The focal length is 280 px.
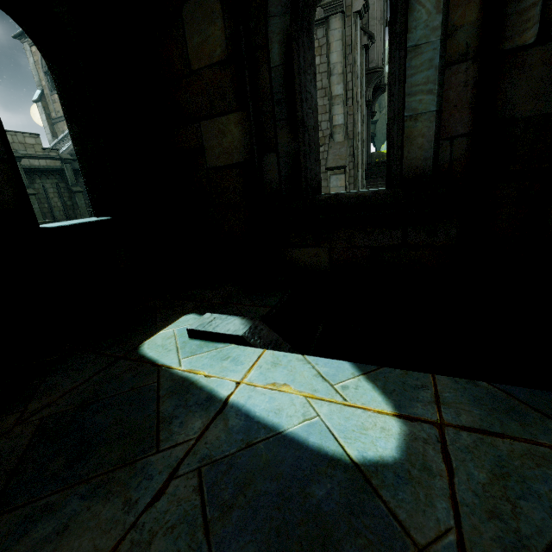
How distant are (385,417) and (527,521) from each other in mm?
477

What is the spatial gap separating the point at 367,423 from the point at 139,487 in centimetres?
91

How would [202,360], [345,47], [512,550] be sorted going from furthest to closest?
1. [345,47]
2. [202,360]
3. [512,550]

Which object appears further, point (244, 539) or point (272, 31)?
point (272, 31)

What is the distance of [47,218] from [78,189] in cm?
277

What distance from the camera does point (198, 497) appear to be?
95cm

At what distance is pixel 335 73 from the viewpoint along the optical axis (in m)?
12.1

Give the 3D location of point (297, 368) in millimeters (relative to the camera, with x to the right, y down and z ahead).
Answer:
(125, 525, 1563)

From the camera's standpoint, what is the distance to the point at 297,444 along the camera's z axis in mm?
1106

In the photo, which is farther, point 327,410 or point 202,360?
point 202,360

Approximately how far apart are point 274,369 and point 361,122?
56.8 feet

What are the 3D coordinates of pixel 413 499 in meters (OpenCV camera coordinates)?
(0.44, 0.71, 0.88)

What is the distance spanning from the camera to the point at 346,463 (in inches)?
39.8

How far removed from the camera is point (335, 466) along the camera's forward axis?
3.30ft

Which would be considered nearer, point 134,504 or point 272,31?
point 134,504

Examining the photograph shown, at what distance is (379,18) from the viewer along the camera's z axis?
16375mm

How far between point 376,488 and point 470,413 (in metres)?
0.56

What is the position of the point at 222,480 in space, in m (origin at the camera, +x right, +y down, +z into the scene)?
(-0.19, 0.74, 1.00)

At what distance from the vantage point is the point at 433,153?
218cm

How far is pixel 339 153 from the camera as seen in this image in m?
12.6

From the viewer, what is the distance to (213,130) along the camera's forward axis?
293 cm

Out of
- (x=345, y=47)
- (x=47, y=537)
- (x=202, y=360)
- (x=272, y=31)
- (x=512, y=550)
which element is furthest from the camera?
(x=345, y=47)

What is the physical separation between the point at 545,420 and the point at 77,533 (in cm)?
174
